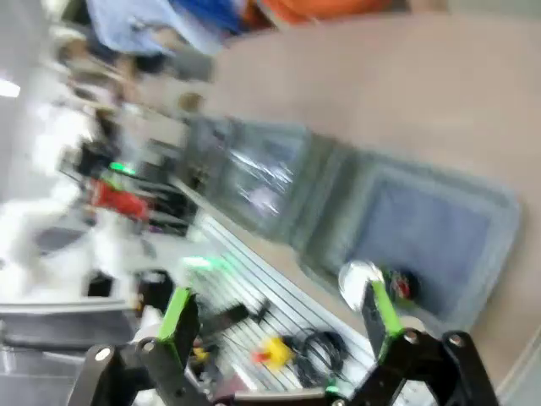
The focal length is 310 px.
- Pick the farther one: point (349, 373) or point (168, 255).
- Point (168, 255)
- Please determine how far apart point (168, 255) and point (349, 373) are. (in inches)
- 28.0 inches
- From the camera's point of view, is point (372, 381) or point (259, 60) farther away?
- Point (259, 60)
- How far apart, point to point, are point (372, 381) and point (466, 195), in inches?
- 14.9 inches
